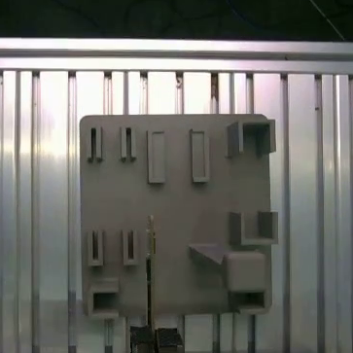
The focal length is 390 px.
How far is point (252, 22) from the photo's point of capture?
134.1 cm

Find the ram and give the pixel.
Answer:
[150,264]

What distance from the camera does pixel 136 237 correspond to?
0.392 m

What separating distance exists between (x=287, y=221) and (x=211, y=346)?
163 millimetres

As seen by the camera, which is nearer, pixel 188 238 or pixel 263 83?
pixel 188 238

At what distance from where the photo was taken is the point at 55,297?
1.312 feet

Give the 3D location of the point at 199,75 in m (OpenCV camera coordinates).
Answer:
(0.025, -0.113, 0.444)

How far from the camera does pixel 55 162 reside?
411mm

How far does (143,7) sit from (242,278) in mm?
1192

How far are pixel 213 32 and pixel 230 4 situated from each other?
0.375 ft

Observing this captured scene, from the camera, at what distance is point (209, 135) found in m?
0.432

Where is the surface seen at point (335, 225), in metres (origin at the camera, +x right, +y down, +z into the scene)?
(0.178, 0.056, 0.456)

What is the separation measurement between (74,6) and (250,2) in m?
0.583

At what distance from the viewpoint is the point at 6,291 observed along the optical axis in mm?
392

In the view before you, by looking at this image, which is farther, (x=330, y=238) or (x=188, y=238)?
(x=330, y=238)

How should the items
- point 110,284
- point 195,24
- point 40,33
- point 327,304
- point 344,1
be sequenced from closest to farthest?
point 110,284, point 327,304, point 40,33, point 195,24, point 344,1

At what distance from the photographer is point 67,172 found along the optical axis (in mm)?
412

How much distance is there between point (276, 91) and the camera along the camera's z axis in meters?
0.457
